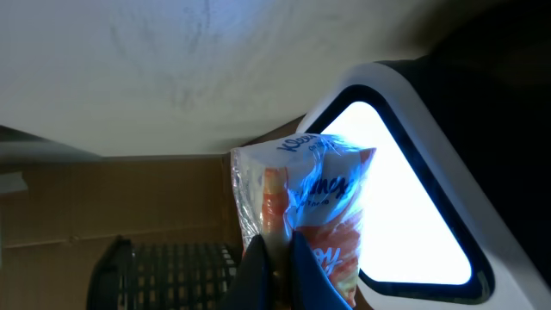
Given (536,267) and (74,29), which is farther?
(74,29)

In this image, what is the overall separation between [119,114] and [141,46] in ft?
0.568

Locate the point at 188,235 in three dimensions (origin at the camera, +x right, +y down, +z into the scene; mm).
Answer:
(-245, 237, 805)

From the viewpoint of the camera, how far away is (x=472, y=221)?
89 millimetres

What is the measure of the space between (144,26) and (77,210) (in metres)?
0.757

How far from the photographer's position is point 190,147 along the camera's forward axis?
0.674 metres

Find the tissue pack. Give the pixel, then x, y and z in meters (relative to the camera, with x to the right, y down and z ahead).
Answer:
(306, 202), at (0.011, 0.016, 0.091)

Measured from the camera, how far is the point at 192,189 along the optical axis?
0.828 meters

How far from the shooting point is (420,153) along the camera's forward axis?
9.9 cm

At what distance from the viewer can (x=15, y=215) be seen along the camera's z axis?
67.1 cm

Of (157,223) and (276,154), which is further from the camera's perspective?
(157,223)

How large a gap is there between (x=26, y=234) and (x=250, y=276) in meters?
0.869

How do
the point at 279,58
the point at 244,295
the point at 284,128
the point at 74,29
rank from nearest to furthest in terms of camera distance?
the point at 244,295, the point at 74,29, the point at 279,58, the point at 284,128

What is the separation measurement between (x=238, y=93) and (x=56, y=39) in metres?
0.142

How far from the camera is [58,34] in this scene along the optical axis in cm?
14.2

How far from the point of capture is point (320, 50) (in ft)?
0.609

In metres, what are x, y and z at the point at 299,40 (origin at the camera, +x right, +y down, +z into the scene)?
(0.016, -0.070, 0.172)

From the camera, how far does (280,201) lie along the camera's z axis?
3.35 inches
